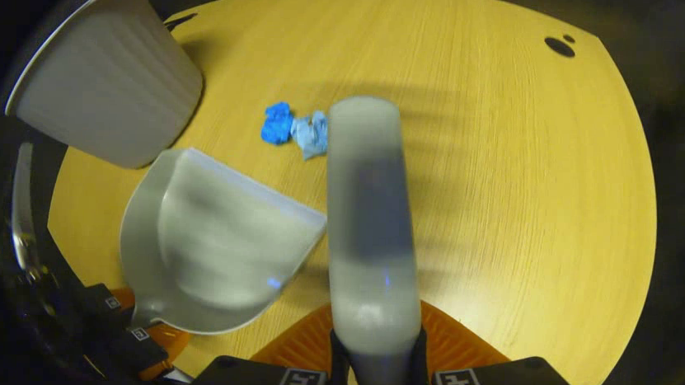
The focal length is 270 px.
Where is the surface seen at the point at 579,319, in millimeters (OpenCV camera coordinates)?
(200, 128, 134)

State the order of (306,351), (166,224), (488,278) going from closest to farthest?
(306,351) < (488,278) < (166,224)

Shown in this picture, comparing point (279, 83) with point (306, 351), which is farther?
point (279, 83)

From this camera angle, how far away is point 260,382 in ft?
0.198

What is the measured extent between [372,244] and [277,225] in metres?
0.124

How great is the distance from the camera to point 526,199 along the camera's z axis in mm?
180

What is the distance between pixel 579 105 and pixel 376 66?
240 millimetres

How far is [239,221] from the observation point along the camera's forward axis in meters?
0.218

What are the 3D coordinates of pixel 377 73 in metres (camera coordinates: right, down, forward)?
(0.033, -0.138, 0.245)

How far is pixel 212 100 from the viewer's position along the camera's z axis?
0.277 metres

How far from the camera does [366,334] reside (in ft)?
0.301

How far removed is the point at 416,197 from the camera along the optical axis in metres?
0.199

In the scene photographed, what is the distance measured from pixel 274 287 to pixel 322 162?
0.122m

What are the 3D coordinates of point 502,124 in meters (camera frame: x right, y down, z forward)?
(0.145, -0.072, 0.205)

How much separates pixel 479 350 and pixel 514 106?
0.797 ft

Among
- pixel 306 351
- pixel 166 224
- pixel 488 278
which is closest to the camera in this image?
pixel 306 351

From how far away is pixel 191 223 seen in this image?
22.6 cm

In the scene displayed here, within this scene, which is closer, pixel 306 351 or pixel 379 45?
pixel 306 351

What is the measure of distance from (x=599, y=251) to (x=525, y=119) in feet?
0.533

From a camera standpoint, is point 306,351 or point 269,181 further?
point 269,181

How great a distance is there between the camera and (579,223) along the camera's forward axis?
0.530ft

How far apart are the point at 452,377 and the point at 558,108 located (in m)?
0.293

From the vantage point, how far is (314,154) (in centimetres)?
21.8
